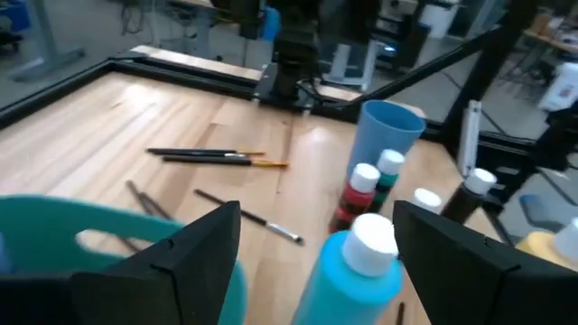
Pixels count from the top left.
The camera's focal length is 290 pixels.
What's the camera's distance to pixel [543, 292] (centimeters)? 5
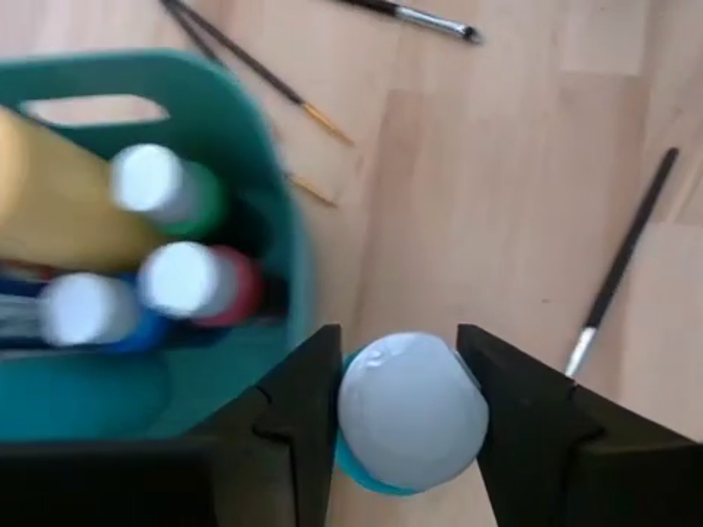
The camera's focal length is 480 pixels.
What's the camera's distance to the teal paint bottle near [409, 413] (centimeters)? 9
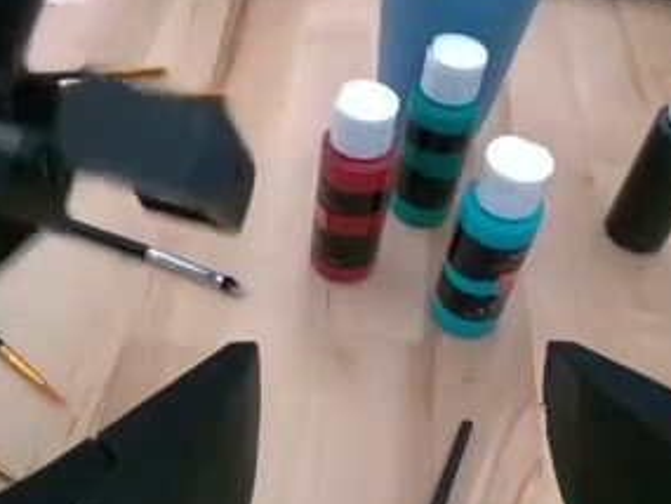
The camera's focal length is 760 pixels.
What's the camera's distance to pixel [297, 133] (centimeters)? 45
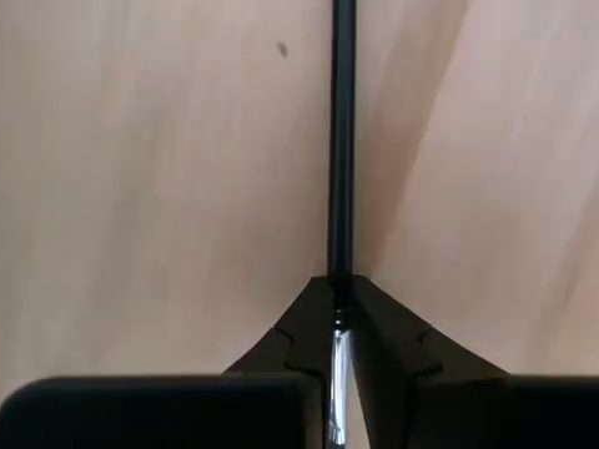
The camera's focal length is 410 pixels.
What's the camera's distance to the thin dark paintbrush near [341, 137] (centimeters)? 10
